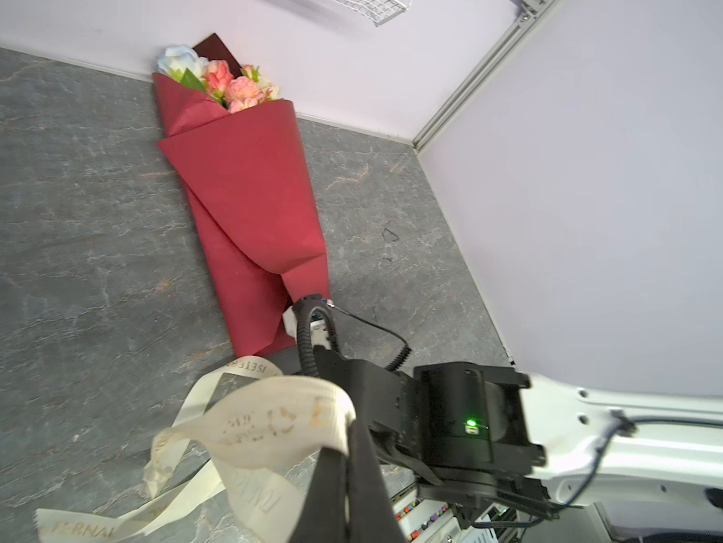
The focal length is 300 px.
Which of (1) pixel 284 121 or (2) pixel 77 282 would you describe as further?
(1) pixel 284 121

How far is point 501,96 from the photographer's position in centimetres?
79.5

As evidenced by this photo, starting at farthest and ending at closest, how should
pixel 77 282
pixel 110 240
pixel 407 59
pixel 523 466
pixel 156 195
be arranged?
pixel 407 59 → pixel 156 195 → pixel 110 240 → pixel 77 282 → pixel 523 466

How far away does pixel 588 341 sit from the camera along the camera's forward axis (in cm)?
71.3

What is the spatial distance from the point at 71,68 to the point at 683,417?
2.603ft

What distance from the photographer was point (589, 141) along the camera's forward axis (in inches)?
26.62

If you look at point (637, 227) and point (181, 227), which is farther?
point (637, 227)

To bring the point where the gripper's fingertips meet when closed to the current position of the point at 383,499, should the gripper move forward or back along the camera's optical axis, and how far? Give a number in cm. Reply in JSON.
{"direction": "back", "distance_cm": 2.8}

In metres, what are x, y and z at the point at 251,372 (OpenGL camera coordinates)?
(-0.145, -0.124, -0.393)

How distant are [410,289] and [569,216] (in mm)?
394

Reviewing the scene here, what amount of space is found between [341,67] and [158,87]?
0.368 m

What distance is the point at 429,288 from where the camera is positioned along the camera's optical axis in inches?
27.20

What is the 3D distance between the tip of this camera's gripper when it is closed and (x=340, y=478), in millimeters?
24

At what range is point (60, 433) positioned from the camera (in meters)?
0.282

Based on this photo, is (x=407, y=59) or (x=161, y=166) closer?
(x=161, y=166)

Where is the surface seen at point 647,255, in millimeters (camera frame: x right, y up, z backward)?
(548, 29, -629)

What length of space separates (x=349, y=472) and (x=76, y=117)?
586 millimetres

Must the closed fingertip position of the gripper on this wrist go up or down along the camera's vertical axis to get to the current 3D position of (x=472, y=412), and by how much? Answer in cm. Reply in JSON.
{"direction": "down", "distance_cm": 4.5}

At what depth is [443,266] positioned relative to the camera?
0.753 metres

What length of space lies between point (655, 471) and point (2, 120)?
0.734 meters

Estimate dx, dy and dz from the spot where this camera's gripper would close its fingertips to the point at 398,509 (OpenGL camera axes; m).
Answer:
(0.059, -0.271, -0.355)

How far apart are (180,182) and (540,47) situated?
0.819 meters

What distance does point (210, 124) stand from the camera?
1.536 ft

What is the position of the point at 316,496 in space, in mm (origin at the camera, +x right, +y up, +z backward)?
(-10, -45, -66)

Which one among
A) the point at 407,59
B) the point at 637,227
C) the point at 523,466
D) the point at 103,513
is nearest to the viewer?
the point at 523,466

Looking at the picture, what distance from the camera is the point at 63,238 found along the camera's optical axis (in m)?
0.344

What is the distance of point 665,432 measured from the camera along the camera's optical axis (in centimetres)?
21.5
